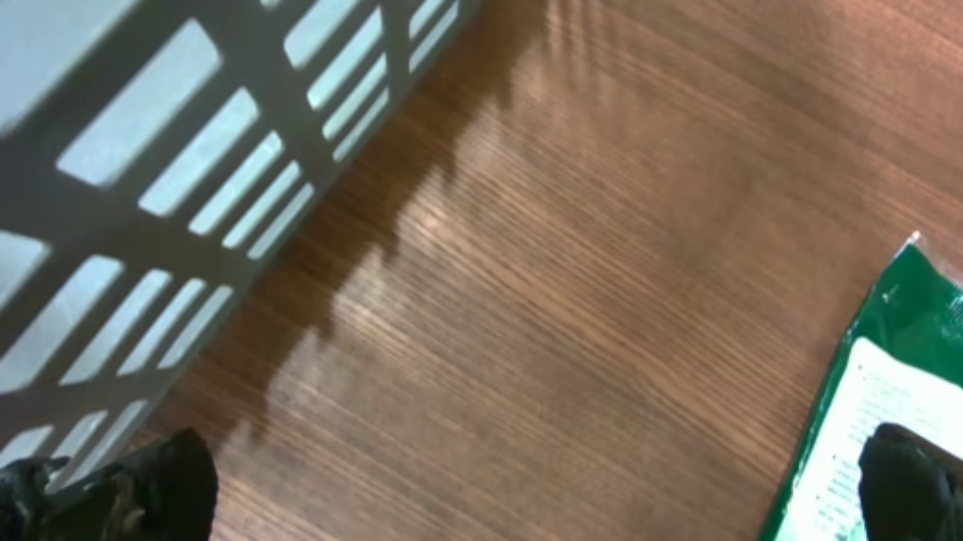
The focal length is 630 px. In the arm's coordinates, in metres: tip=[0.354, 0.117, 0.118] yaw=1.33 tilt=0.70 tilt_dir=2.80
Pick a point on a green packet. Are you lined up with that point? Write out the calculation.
Green packet: at (954, 368)
Going straight down, the gripper lands at: (510, 425)
Gap right in the image ≈ 0.164 m
Gap up in the image ≈ 0.021 m
Image right, in the arm's axes = (cos(yaw), sin(yaw)) = (cos(1.33), sin(1.33)) = (0.238, 0.971)
Image up, in the arm's axes = (-sin(yaw), cos(yaw)) = (-0.971, 0.238)
Move = gap right * image right + gap up * image up = 0.164 * (0.238, 0.971) + 0.021 * (-0.971, 0.238) = (0.019, 0.164) m
Target = tip + move = (0.354, 0.117) + (0.019, 0.164) = (0.373, 0.281) m
Distance to move = sqrt(0.019^2 + 0.164^2) = 0.165 m
Lined up (within 0.02 m)? 0.165 >= 0.02, so no
